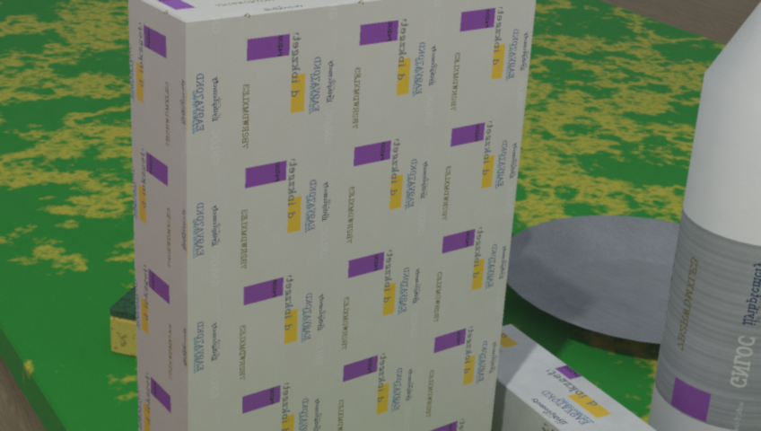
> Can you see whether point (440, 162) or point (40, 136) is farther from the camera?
Point (40, 136)
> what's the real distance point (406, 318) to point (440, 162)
Roughly 87 mm
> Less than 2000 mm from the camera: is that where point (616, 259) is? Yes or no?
Yes
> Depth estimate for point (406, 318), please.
Roughly 665 mm
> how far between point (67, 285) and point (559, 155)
Roughly 528 mm
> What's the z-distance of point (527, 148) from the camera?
Roughly 1256 mm
